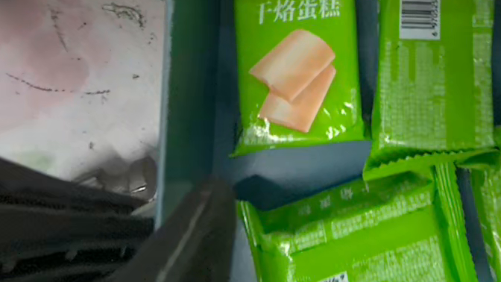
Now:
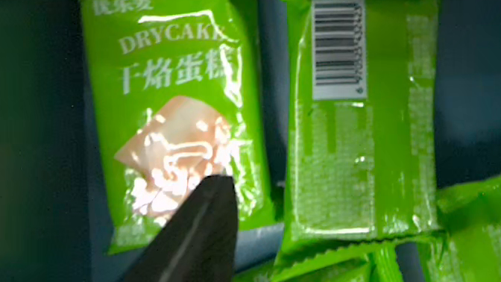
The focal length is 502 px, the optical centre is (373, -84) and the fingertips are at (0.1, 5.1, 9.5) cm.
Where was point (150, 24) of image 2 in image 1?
out of view
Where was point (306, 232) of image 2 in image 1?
[390, 142]
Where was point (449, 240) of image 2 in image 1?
[500, 167]
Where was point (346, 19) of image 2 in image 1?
out of view
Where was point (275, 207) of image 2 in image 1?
[364, 128]
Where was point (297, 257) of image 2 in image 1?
[383, 161]
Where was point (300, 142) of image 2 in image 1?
[389, 70]
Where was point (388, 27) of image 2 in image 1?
out of view
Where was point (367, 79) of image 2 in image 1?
[440, 25]
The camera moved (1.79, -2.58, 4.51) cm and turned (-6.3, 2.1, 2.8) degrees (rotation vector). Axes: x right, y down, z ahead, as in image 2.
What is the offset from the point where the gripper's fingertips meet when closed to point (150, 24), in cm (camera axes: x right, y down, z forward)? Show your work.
In image 1: out of view, so can't triangulate
Depth by eye ≈ 13.1 cm
Right of the camera ≈ -5.8 cm
Down from the camera ≈ 2.6 cm
From the fingertips = (right, down, depth) - fingertips = (-5.8, 2.6, 13.1) - (0.1, 5.1, 9.5) = (-5.9, -2.5, 3.6) cm
Between the fingers? no
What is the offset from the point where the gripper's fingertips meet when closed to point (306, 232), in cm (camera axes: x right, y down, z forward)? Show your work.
In image 1: (390, 142)
Lens distortion: small
With the camera's turn undone = (390, 142) rotated by (6.3, -2.1, -2.8) degrees = (380, 78)
Parallax in y = 78 - 232 = -154 px
Pixels from centre = 78 - (-84) = 162 px
Depth = (focal length * move down - pixels from centre * move ahead) / parallax = (502 * (-2.58) - 162 * 4.51) / (-154) = (-1295.16 - 730.62) / (-154) = -2025.78 / (-154) = 13.2 cm
Right of the camera ≈ -1.8 cm
Down from the camera ≈ 7.8 cm
From the fingertips = (right, down, depth) - fingertips = (-1.8, 7.8, 13.2) - (0.1, 5.1, 9.5) = (-1.9, 2.7, 3.7) cm
Between the fingers? no
